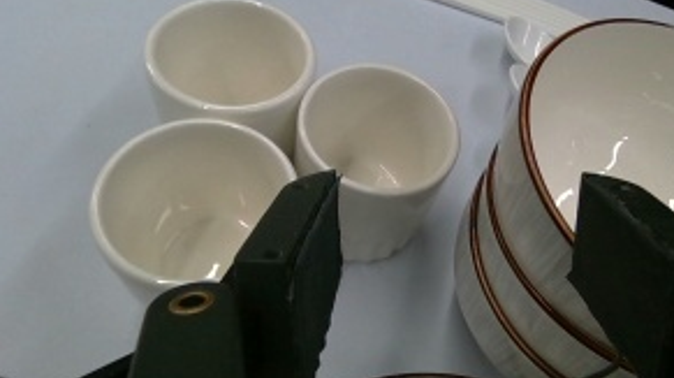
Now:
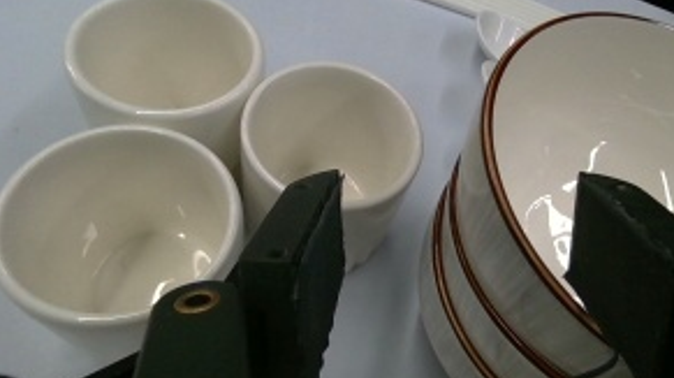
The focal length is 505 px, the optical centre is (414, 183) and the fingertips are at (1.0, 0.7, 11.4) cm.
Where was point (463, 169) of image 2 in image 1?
[500, 160]
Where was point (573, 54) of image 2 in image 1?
[598, 58]
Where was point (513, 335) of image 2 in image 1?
[545, 303]
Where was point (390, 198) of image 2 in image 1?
[429, 187]
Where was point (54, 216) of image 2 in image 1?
[139, 197]
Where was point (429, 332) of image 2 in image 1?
[464, 309]
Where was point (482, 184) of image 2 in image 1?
[518, 173]
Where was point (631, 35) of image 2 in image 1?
[651, 40]
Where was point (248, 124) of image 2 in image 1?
[305, 119]
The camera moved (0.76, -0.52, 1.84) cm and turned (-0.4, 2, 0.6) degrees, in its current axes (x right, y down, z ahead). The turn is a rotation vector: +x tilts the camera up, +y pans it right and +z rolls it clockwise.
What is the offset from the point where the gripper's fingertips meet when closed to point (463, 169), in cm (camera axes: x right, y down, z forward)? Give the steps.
Match in image 1: (500, 160)
Lens distortion: small
Without the rotation = (500, 160) rotated by (0.4, -2, -0.6) degrees = (482, 156)
Shift in x = 482 - 463 = 19 px
Pixels from centre = 482 - 414 = 68 px
Depth = (focal length × move right - pixels from centre × move ahead) / shift = (505 × 0.76 - 68 × 1.84) / 19 = (383.8 - 125.12) / 19 = 258.68 / 19 = 13.6 cm
Right of the camera = (x - centre x) × depth / focal length = (463 - 414) × 13.6 / 505 = 1.3 cm
Down from the camera = (y - centre y) × depth / focal length = (169 - 183) × 13.6 / 505 = -0.4 cm
From the fingertips = (right, down, depth) - fingertips = (1.3, -0.4, 13.6) - (1.0, 0.7, 11.4) = (0.3, -1.1, 2.2) cm
Would the fingertips close on that exact spot? no
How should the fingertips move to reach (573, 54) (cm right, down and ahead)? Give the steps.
Match in image 1: (598, 58)
Lens distortion: small
Without the rotation = (598, 58) rotated by (0.4, -2, -0.6) degrees = (577, 54)
Shift in x = 577 - 573 = 4 px, too small to triangulate
Depth by eye ≈ 15.2 cm
Right of the camera = (x - centre x) × depth / focal length = (573 - 414) × 15.2 / 505 = 4.8 cm
Down from the camera = (y - centre y) × depth / focal length = (54 - 183) × 15.2 / 505 = -3.9 cm
From the fingertips = (right, down, depth) - fingertips = (4.8, -3.9, 15.2) - (1.0, 0.7, 11.4) = (3.8, -4.6, 3.8) cm
Would the fingertips close on that exact spot? no
